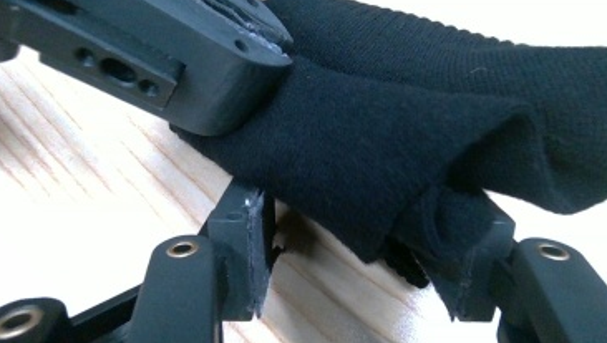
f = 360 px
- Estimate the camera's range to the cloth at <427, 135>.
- 6.0 centimetres
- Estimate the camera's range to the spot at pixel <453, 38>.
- 7.9 centimetres
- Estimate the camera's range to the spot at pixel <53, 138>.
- 12.4 centimetres
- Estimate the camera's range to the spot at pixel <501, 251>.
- 6.9 centimetres
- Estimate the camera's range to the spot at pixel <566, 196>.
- 6.6 centimetres
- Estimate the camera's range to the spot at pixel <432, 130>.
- 6.0 centimetres
